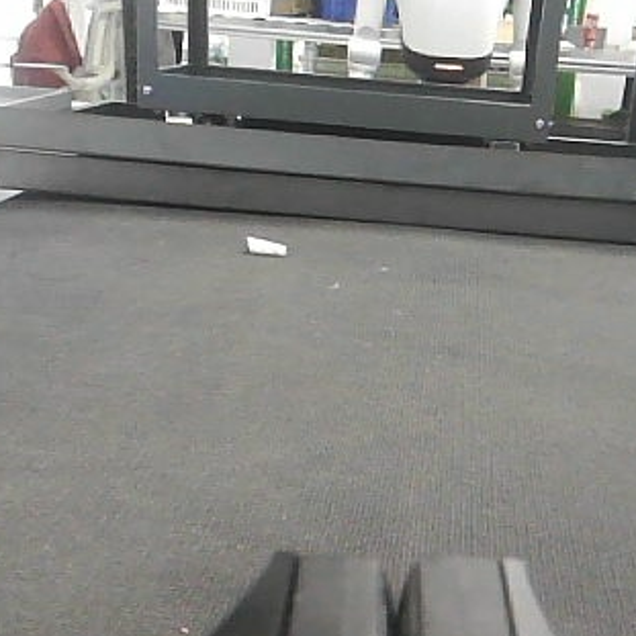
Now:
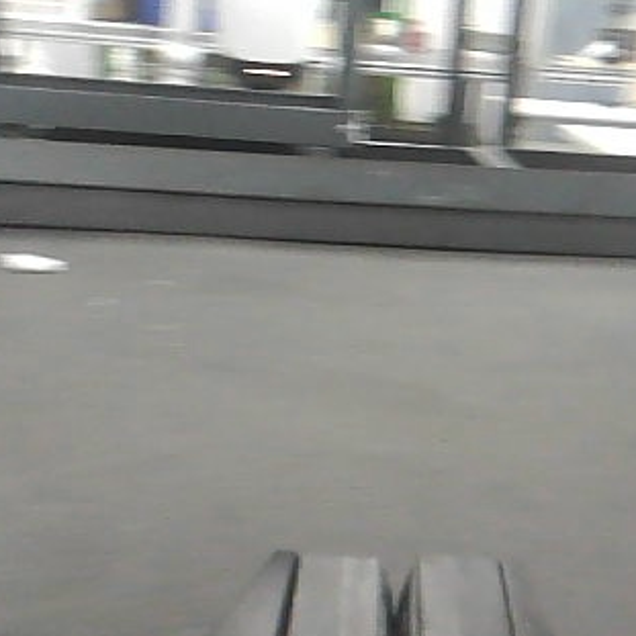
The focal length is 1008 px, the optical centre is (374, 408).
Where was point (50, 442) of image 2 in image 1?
[312, 415]
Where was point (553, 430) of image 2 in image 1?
out of view
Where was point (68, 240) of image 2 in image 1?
[291, 226]
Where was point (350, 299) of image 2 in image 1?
[570, 292]
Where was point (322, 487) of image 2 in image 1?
[577, 474]
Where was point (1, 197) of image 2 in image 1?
[228, 183]
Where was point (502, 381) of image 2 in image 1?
out of view
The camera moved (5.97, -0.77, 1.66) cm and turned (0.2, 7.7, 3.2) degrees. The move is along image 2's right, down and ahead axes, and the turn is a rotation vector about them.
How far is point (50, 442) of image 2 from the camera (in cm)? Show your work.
Match in image 1: (312, 415)
Lens distortion: small
Without the rotation = (312, 415) rotated by (-0.2, -7.7, -3.2) degrees = (175, 426)
Disparity in x = 175 - 50 = 125 px
Pixels from centre = 175 - 374 = -199 px
Depth = (focal length · move right - pixels from centre · move ahead) / disparity = (1008 · 5.97 - (-199) · 1.66) / 125 = (6017.76 - (-330.34)) / 125 = 6348.1 / 125 = 50.8 cm
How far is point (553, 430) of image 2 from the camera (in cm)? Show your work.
Match in image 1: out of view, so can't triangulate
Estimated depth ≈ 57.8 cm
